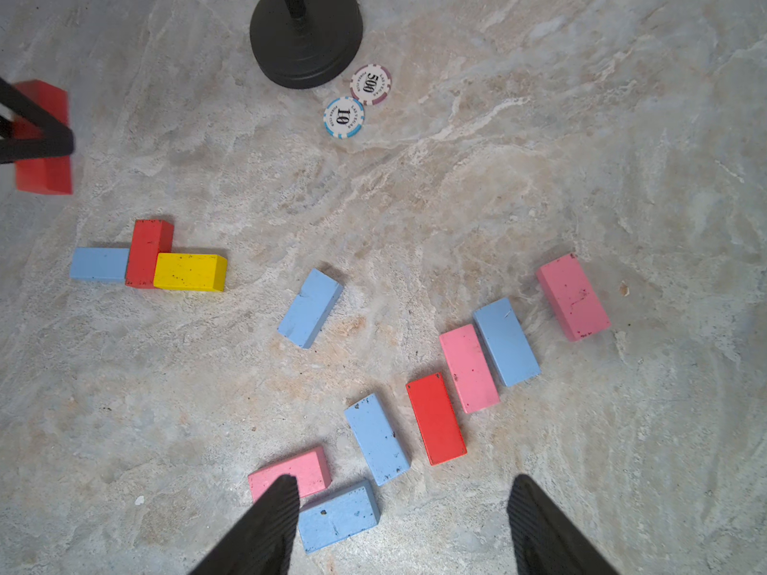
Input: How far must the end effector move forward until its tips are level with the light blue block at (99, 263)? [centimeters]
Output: approximately 22.7 centimeters
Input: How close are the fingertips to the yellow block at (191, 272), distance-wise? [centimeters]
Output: approximately 28.7 centimeters
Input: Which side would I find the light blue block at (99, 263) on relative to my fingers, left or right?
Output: left
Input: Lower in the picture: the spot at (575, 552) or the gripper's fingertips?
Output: the spot at (575, 552)
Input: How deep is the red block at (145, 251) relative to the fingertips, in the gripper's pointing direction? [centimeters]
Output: approximately 22.7 centimeters
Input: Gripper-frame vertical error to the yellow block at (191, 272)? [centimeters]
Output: down: 2.1 centimeters
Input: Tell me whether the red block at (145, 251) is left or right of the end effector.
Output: left
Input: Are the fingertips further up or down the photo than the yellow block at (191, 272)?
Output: down
